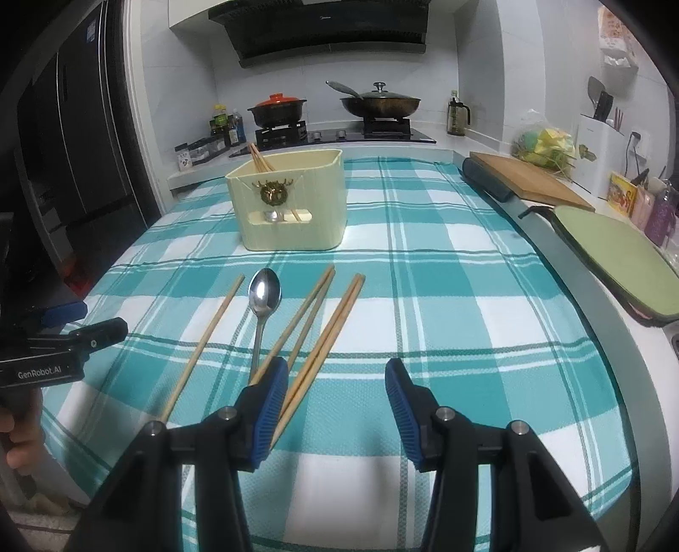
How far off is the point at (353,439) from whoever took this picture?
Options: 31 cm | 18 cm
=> 18 cm
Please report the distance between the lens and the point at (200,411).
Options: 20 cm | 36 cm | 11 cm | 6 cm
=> 20 cm
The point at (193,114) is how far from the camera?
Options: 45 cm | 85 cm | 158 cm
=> 85 cm
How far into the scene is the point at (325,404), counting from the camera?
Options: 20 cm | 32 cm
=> 20 cm
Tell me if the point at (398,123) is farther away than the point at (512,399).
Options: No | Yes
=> Yes
